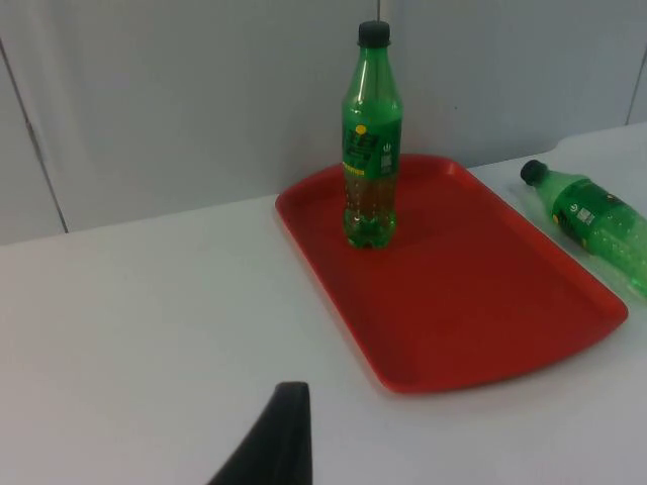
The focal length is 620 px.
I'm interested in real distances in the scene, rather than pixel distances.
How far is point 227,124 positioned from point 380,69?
0.206 meters

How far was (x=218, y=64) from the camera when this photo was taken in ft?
2.127

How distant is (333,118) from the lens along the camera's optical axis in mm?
734

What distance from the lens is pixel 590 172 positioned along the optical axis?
817 millimetres

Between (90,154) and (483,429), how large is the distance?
1.580 feet

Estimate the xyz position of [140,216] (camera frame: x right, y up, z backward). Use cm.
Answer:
(-22.1, 4.4, -73.4)

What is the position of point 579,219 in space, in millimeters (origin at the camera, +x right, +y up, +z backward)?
(266, 36, -660)

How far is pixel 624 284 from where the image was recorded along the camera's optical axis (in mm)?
631

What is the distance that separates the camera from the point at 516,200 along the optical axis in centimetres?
76.7

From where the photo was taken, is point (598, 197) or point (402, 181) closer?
point (598, 197)

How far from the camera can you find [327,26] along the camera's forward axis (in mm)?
660

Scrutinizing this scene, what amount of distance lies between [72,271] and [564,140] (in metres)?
0.672

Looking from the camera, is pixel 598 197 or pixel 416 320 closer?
pixel 416 320

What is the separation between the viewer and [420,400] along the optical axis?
1.698 feet

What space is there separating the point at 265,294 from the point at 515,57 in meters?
0.428

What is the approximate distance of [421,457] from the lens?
0.475 meters

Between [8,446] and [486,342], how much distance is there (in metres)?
0.410

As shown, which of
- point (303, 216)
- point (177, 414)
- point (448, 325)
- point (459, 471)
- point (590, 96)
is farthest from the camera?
point (590, 96)

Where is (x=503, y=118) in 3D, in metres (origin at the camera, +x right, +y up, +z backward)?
(0.233, 0.179, -0.824)

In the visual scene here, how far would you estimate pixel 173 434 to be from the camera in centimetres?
49.6

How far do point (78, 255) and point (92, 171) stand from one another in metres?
0.094

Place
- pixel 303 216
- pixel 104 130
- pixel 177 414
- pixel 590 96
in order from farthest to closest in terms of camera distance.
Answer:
pixel 590 96 > pixel 303 216 > pixel 104 130 > pixel 177 414

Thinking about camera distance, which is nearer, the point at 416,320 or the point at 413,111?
the point at 416,320
